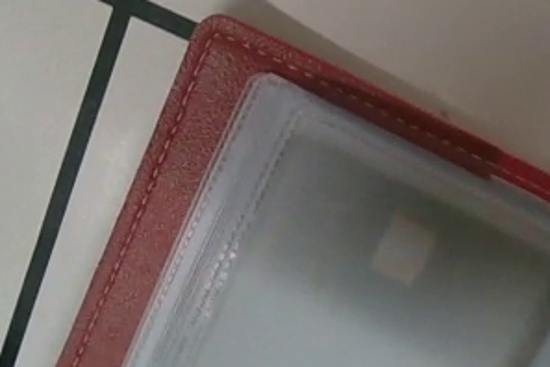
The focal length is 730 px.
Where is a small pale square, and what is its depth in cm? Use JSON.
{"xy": [400, 247], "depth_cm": 13.1}
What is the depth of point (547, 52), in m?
0.126
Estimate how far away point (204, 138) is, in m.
0.139
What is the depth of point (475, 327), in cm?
13.1
